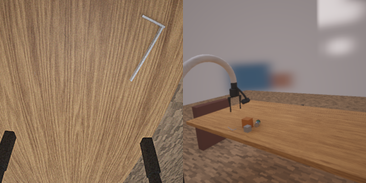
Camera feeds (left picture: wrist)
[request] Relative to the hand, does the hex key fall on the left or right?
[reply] right
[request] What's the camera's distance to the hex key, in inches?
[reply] 7.1
